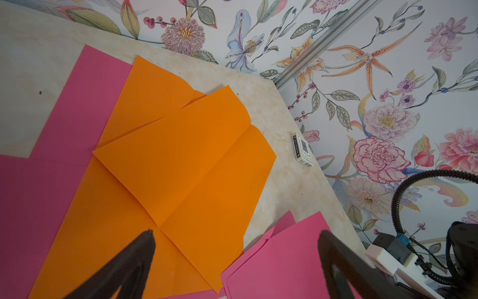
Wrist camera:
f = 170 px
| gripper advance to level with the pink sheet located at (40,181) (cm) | 5.6 |
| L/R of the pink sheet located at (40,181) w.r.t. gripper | left |
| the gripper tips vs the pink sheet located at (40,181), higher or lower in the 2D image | lower |
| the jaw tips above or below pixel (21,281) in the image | above |
